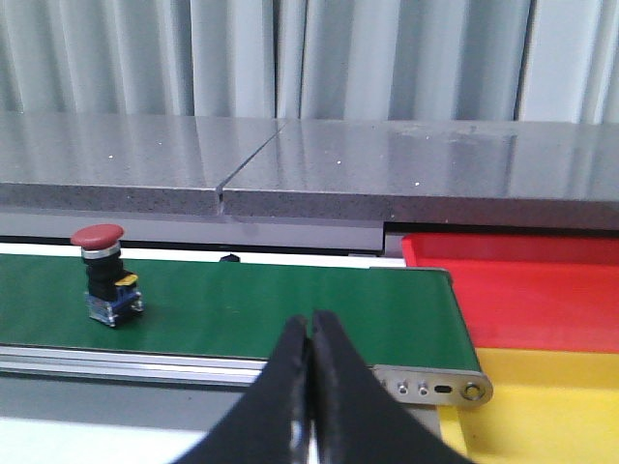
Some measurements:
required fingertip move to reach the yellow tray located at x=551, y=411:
19 cm to the right, 20 cm down and 21 cm forward
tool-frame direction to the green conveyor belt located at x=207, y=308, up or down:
down
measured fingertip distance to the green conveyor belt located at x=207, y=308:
31 cm
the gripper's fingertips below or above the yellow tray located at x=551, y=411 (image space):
above
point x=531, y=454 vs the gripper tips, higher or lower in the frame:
lower
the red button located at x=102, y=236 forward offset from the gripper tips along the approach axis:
24 cm
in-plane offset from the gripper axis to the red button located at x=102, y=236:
16 cm to the left and 7 cm down
